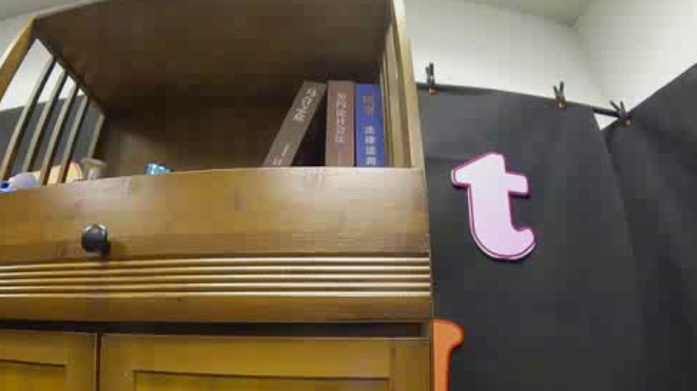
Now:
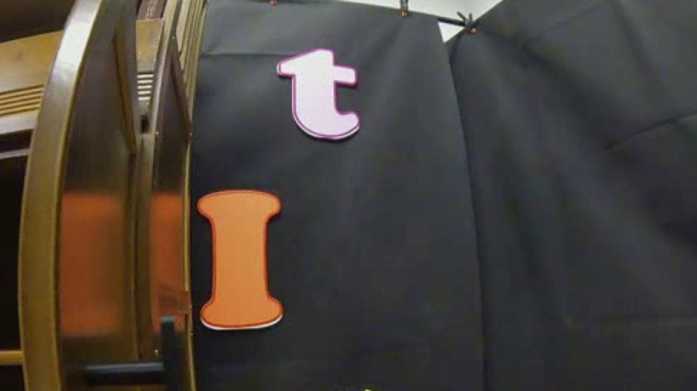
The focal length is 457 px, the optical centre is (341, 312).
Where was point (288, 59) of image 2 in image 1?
[461, 165]
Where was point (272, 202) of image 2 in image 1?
[455, 331]
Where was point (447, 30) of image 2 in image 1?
[601, 123]
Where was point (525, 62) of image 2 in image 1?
[690, 168]
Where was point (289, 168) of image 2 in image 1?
[472, 293]
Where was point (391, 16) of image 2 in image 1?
[550, 108]
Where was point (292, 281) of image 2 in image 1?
out of view
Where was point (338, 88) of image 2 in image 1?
[512, 199]
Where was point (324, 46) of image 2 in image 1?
[494, 149]
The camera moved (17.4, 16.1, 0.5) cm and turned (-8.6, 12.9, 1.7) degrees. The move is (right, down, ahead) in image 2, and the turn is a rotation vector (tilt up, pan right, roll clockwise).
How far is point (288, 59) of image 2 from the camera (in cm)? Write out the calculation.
Match in image 1: (461, 165)
Lens distortion: too large to triangulate
Depth ≈ 97.6 cm
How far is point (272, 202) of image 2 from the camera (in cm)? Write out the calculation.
Match in image 1: (455, 331)
Lens distortion: too large to triangulate
Depth ≈ 95.2 cm
